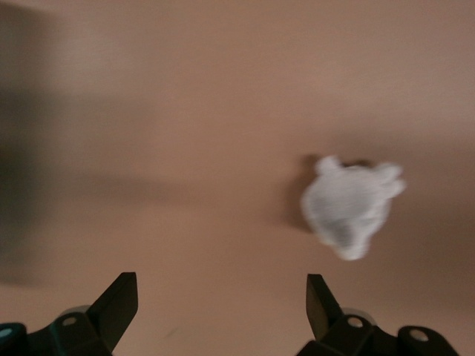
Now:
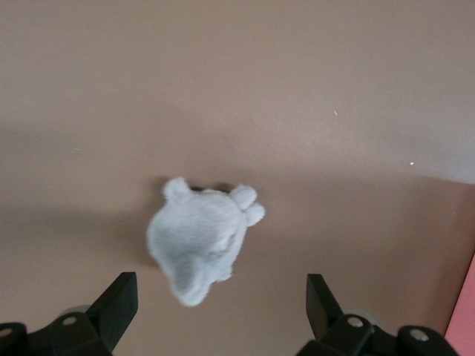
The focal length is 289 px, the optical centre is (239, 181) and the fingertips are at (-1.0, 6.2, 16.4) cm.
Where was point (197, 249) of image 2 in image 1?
[351, 216]
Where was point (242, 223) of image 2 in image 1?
[387, 195]
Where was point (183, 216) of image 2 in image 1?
[336, 189]
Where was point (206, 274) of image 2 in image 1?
[361, 236]
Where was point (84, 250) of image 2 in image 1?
[252, 214]
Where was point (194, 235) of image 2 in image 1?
[348, 205]
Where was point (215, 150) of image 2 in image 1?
[358, 129]
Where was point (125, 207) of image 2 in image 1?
[283, 180]
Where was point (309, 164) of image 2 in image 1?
[447, 139]
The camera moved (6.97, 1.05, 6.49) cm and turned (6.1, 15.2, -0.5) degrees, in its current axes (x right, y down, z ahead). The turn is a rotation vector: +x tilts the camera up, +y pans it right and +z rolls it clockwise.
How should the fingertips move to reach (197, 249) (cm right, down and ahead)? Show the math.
Same point in image 1: (351, 216)
Lens distortion: small
With the camera's turn undone = (351, 216) rotated by (-6.1, -15.2, 0.5) degrees = (270, 245)
Parallax in x = 270 - 197 = 73 px
Pixels from centre = 270 - 239 = 31 px
Depth = (focal length * move right - pixels from centre * move ahead) / parallax = (289 * 6.97 - 31 * 6.49) / 73 = (2014.33 - 201.19) / 73 = 1813.14 / 73 = 24.8 cm
Right of the camera = (x - centre x) * depth / focal length = (197 - 239) * 24.8 / 289 = -3.6 cm
Down from the camera = (y - centre y) * depth / focal length = (249 - 181) * 24.8 / 289 = 5.8 cm
From the fingertips = (right, down, depth) - fingertips = (-3.6, 5.8, 24.8) - (-1.0, 6.2, 16.4) = (-2.6, -0.4, 8.4) cm
Between the fingers? no
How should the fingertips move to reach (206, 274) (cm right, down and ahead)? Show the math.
Same point in image 1: (361, 236)
Lens distortion: small
With the camera's turn undone = (361, 236) rotated by (-6.1, -15.2, 0.5) degrees = (279, 264)
Parallax in x = 279 - 206 = 73 px
Pixels from centre = 279 - 239 = 40 px
Depth = (focal length * move right - pixels from centre * move ahead) / parallax = (289 * 6.97 - 40 * 6.49) / 73 = (2014.33 - 259.6) / 73 = 1754.73 / 73 = 24.0 cm
Right of the camera = (x - centre x) * depth / focal length = (206 - 239) * 24.0 / 289 = -2.7 cm
Down from the camera = (y - centre y) * depth / focal length = (274 - 181) * 24.0 / 289 = 7.7 cm
From the fingertips = (right, down, depth) - fingertips = (-2.7, 7.7, 24.0) - (-1.0, 6.2, 16.4) = (-1.7, 1.5, 7.6) cm
Between the fingers? no
